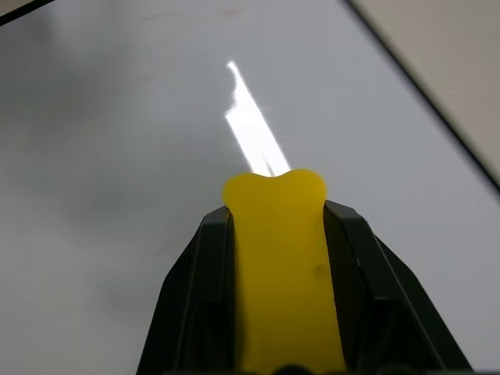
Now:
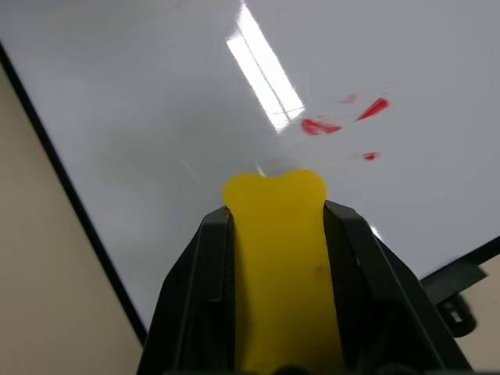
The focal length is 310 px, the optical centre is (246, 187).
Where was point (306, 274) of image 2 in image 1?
moved
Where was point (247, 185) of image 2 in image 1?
moved
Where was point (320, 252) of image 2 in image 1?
moved
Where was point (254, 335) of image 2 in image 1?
moved
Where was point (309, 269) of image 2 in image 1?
moved
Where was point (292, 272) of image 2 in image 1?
moved
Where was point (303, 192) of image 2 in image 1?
moved
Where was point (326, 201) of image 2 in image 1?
on the gripper
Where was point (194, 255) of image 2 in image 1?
on the gripper
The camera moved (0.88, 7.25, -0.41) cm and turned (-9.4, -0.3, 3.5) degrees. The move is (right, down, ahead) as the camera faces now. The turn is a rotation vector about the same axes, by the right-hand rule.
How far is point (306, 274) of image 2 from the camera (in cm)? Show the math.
Match in image 1: it moved, so can't triangulate
Depth by eye ≈ 8.3 cm
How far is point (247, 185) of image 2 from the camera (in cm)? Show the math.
Match in image 1: it moved, so can't triangulate
Depth by eye ≈ 9.4 cm
